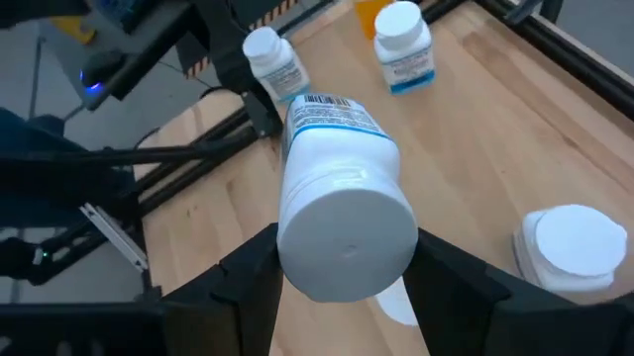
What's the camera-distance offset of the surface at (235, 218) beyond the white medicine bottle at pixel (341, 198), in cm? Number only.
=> 47
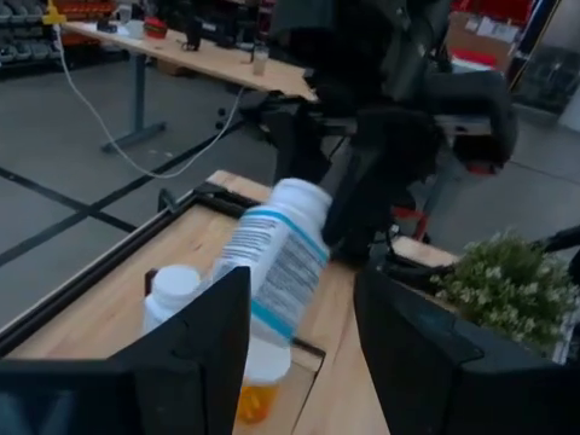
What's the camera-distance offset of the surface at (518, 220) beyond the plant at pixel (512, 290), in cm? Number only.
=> 258
